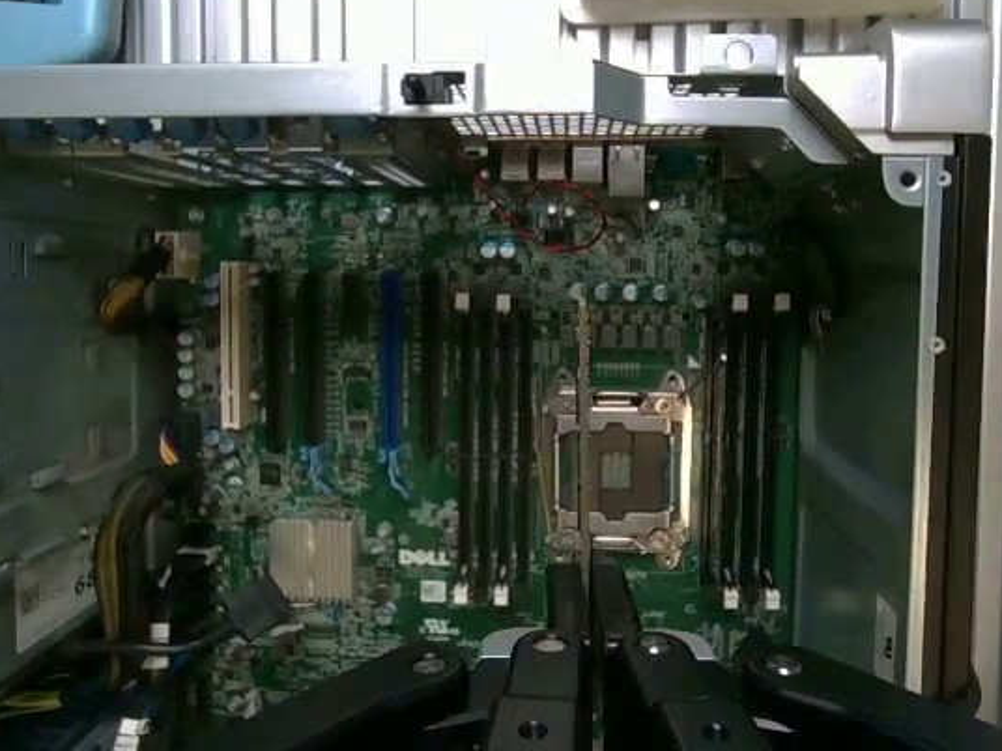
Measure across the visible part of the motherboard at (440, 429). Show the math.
Actual size ≈ 31.3 cm
Endpoints: (203, 458), (797, 386)
Size in the image = √((797 - 203)² + (458 - 386)²) = 598 px
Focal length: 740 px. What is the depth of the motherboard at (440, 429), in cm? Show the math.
Depth = focal length × actual size / size in the image = 740 × 31.3 / 598 = 38.7 cm
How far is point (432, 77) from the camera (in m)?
0.228
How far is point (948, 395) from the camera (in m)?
0.223
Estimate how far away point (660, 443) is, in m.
0.378
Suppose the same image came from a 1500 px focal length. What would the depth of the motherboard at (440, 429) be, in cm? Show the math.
Depth = focal length × actual size / size in the image = 1500 × 31.3 / 598 = 78.5 cm
